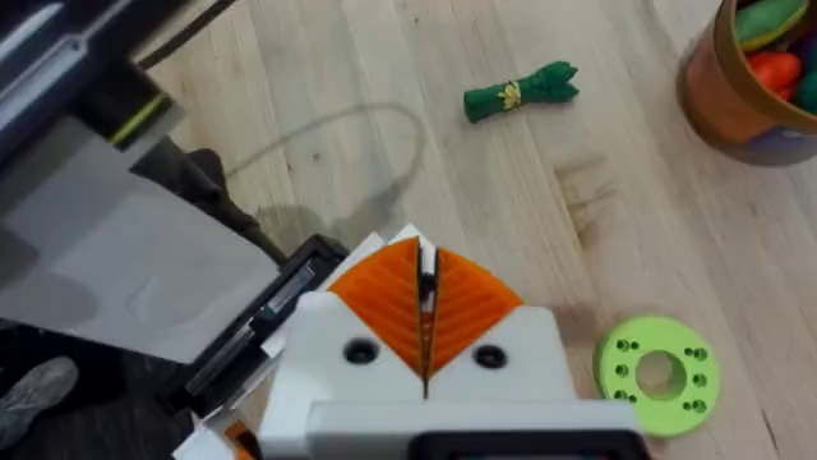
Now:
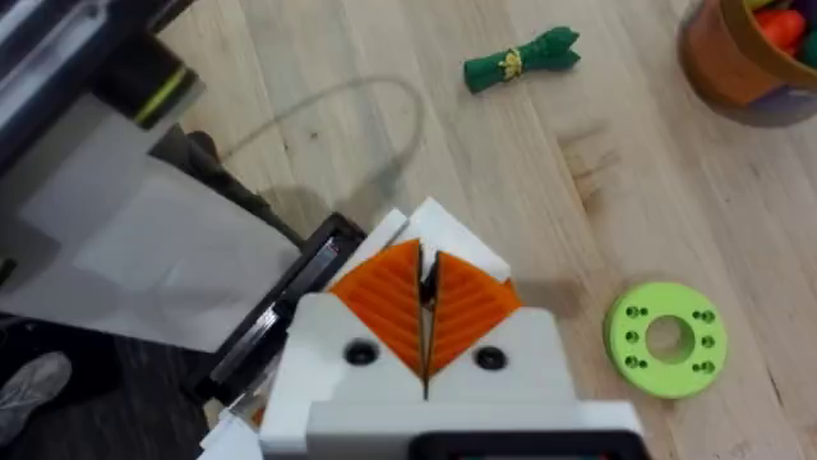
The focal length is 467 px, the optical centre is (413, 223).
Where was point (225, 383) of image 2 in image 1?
[200, 395]
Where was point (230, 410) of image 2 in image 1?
[205, 422]
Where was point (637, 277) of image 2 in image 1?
[629, 310]
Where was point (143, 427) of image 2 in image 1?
[143, 438]
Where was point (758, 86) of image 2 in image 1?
[753, 125]
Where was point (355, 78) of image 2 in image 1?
[358, 104]
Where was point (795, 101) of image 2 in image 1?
[791, 142]
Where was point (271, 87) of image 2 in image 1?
[278, 109]
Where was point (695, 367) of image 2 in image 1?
[685, 405]
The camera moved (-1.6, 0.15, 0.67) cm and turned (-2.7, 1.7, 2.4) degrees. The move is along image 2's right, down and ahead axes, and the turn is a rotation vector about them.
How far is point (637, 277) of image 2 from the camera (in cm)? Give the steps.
Same point in image 1: (629, 310)
Lens distortion: small
Without the rotation = (629, 310) rotated by (2.7, -1.7, -2.4) degrees = (614, 278)
Disparity in x = 614 - 637 = -23 px
Pixels from centre = 614 - 413 = 201 px
Depth = (focal length * move right - pixels from centre * move ahead) / disparity = (467 * (-1.6) - 201 * 0.67) / (-23) = (-747.2 - 134.67) / (-23) = -881.87 / (-23) = 38.3 cm
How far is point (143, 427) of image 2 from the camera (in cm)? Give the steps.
Same point in image 1: (143, 438)
Lens distortion: small
Without the rotation = (143, 438) rotated by (2.7, -1.7, -2.4) degrees = (139, 427)
Disparity in x = 139 - 143 = -4 px, too small to triangulate
Depth by eye ≈ 132.5 cm
